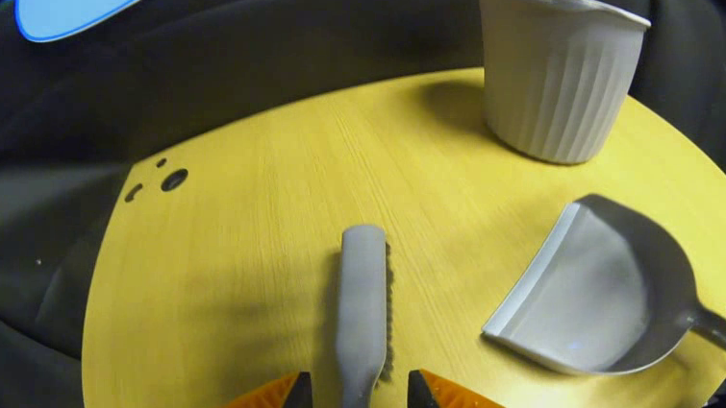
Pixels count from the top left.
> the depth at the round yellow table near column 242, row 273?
11.6 in
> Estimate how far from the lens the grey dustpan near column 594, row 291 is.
8.6 in
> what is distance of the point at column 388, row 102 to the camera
18.8 in
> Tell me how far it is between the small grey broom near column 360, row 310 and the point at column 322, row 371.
3.5 in
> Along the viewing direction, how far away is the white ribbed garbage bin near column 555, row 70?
9.1 in
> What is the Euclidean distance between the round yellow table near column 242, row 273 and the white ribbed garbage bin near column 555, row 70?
15.5 in
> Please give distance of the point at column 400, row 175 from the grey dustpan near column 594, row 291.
10.1 in
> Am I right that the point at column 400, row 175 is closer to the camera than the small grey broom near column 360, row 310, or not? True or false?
false
